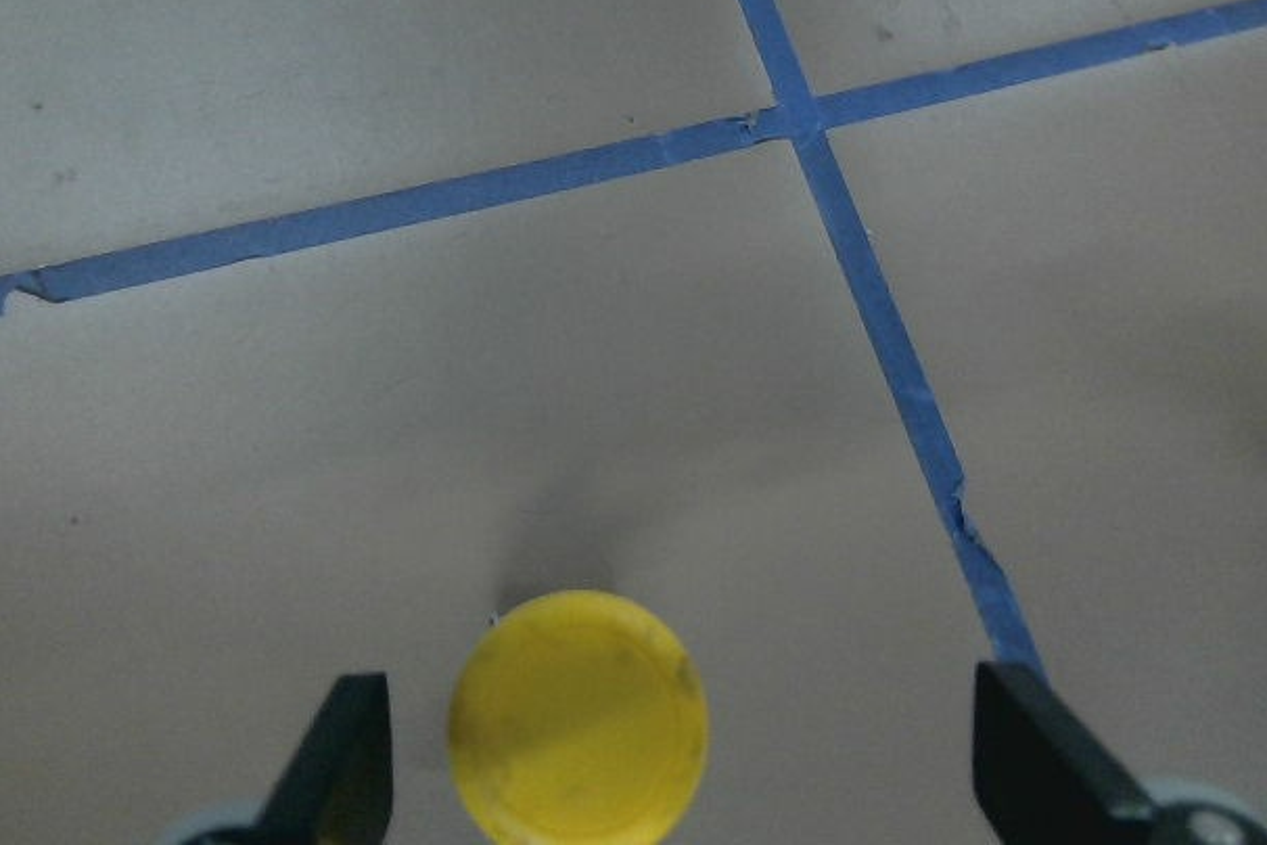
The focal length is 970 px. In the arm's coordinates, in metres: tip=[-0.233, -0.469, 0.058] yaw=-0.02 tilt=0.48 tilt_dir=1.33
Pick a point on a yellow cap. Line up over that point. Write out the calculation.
Yellow cap: pixel (580, 708)
Spot straight below the gripper: (665, 694)
Error right in the picture ≈ -0.015 m
Error up in the picture ≈ -0.002 m
Picture right, in the arm's axes = (cos(yaw), sin(yaw)) = (cos(-0.02), sin(-0.02)) = (1.000, -0.020)
Picture up, in the arm's axes = (-sin(yaw), cos(yaw)) = (0.020, 1.000)
Move = error right · picture right + error up · picture up = -0.015 · (1.000, -0.020) + (-0.002) · (0.020, 1.000) = (-0.015, -0.002) m
Target = tip + move = (-0.233, -0.469) + (-0.015, -0.002) = (-0.248, -0.471) m
Length of the move = √((-0.015)² + (-0.002)²) = 0.015 m
Lined up to begin with (within 0.02 m)? 0.015 < 0.02, so yes
